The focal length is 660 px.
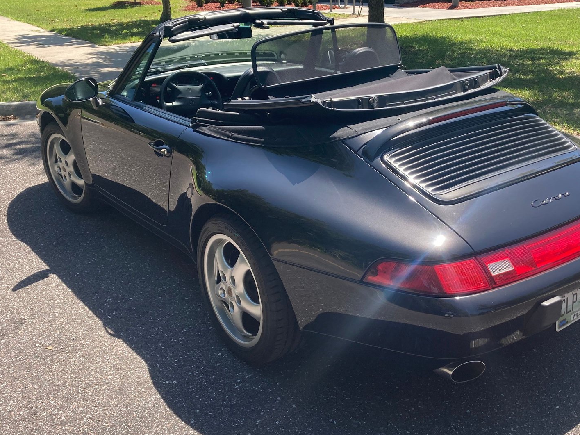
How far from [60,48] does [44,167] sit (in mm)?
9692

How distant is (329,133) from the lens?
2.90m

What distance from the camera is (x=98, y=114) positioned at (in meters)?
4.40

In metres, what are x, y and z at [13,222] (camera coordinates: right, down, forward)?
(-2.12, 0.04, 5.20)

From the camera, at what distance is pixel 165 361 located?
329 cm

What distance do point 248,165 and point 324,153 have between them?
1.32 ft

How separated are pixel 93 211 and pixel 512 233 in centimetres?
352

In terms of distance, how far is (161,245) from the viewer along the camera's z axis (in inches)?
183

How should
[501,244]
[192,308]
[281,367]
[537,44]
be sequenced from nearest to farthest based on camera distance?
[501,244], [281,367], [192,308], [537,44]

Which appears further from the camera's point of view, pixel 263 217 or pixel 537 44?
pixel 537 44

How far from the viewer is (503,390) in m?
2.90

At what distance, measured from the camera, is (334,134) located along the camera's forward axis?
2887mm

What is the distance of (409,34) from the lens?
15539mm

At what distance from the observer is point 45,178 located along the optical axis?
20.5 ft

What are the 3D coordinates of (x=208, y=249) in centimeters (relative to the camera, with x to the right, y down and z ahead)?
(-40, 16, 330)

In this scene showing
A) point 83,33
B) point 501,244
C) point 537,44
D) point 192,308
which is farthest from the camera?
point 83,33

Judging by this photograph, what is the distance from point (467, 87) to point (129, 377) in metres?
2.19

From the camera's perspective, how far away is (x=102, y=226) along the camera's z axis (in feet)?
16.5

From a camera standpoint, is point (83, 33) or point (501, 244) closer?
point (501, 244)

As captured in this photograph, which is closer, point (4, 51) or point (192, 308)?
point (192, 308)

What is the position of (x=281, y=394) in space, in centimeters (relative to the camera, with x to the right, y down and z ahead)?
(-4, 80, 298)

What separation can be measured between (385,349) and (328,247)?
448 millimetres

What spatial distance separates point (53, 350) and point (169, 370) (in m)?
0.67
